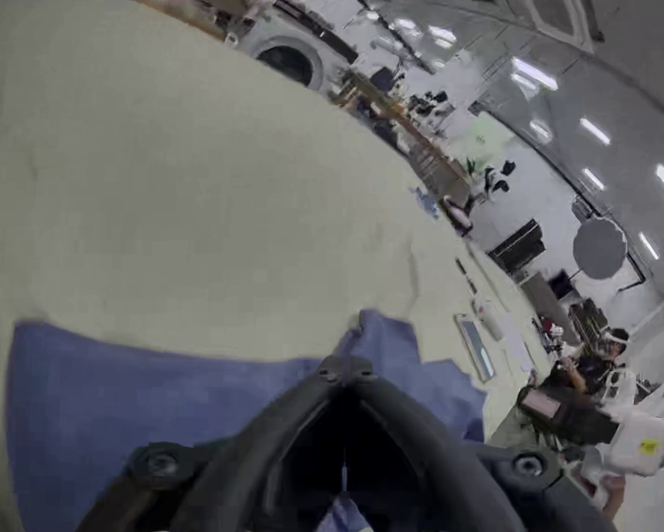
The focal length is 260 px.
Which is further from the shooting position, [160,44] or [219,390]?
[160,44]

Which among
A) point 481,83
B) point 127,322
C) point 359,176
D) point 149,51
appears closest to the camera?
point 127,322

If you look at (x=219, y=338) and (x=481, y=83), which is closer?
(x=219, y=338)

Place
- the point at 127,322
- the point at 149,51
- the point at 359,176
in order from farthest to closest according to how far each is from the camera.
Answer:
the point at 359,176 → the point at 149,51 → the point at 127,322

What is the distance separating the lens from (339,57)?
1.17 meters

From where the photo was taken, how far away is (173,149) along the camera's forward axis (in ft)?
0.78

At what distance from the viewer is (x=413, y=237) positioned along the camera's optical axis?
585mm

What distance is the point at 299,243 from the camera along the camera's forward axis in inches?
11.92

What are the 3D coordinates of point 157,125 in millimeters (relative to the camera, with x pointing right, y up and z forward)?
(-207, 157, 237)

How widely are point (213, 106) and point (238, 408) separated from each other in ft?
1.35

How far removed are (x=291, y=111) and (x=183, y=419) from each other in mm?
640

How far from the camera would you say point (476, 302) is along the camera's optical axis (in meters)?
0.59

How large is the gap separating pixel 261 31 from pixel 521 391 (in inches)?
63.81

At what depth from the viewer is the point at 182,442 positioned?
0.366 feet

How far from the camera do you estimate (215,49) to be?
0.53 metres

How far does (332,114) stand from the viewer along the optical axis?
84.3cm

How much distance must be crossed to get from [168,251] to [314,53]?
1.47 m

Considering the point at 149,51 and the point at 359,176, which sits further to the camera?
the point at 359,176

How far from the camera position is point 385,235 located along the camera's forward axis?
483mm

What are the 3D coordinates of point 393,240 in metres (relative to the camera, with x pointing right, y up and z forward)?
(0.117, 0.048, 0.495)

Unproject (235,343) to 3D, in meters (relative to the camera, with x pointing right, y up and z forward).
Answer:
(-0.071, -0.058, 0.184)

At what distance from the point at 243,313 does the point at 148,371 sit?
0.301 feet

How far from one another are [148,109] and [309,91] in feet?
2.65
